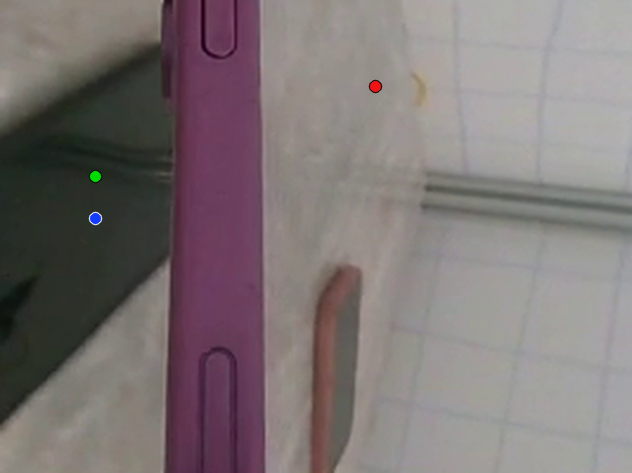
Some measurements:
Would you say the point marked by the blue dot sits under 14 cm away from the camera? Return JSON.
{"result": false}
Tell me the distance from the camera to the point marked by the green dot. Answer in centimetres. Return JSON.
{"result_cm": 27.6}
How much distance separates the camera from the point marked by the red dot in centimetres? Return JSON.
{"result_cm": 67.9}
